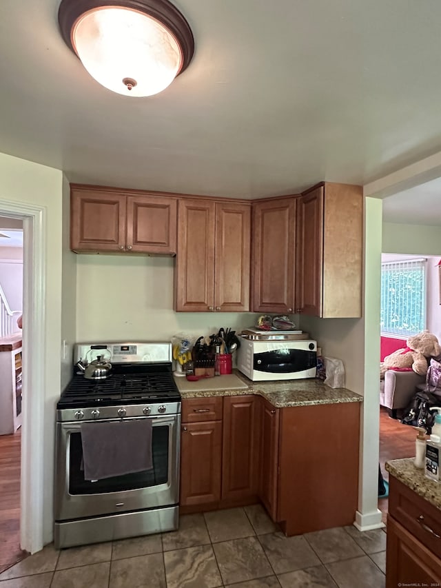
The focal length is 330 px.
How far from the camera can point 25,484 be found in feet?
6.66

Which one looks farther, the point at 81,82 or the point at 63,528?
the point at 63,528

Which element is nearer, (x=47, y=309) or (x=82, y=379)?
(x=47, y=309)

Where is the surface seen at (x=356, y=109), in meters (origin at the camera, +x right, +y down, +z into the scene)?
(0.55, -0.75, 1.35)

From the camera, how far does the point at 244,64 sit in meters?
1.09

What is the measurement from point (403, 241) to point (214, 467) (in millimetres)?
2920

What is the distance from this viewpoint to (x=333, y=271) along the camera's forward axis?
2.28m

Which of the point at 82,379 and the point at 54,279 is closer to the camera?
the point at 54,279

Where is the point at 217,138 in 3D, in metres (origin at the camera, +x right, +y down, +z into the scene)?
(-0.02, -0.76, 1.63)

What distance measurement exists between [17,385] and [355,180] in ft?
13.1

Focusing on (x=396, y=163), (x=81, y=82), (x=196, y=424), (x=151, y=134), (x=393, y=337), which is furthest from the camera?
(x=393, y=337)

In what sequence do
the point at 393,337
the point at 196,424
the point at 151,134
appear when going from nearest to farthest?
1. the point at 151,134
2. the point at 196,424
3. the point at 393,337

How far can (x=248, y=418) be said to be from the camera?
93.8 inches

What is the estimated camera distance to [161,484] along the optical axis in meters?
2.18

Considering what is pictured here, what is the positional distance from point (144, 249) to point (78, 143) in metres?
0.92

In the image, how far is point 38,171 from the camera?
2.01 metres

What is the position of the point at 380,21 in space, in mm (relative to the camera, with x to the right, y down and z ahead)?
(440, -751, 914)

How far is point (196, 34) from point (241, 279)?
1880 mm

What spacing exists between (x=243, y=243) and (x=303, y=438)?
1509 mm

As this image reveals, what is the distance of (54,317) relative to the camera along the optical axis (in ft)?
6.89

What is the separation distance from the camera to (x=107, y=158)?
1922 millimetres

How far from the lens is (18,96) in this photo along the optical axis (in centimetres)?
129

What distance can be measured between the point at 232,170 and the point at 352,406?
69.4 inches
